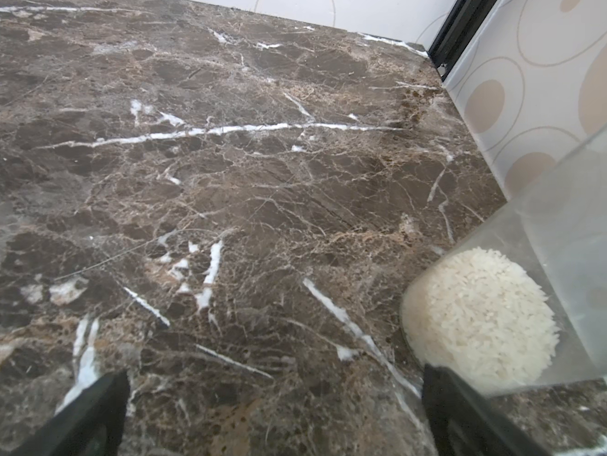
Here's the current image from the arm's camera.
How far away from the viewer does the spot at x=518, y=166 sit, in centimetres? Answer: The spot at x=518, y=166 sits about 33.5 centimetres away.
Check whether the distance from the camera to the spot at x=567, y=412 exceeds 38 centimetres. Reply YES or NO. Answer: NO
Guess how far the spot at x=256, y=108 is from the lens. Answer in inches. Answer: Around 10.0 inches.
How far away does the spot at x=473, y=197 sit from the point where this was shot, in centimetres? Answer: Roughly 26.2 centimetres.
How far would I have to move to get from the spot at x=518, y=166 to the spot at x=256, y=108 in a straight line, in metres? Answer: ~0.274 metres
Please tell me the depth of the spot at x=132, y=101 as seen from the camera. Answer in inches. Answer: 8.7 inches.
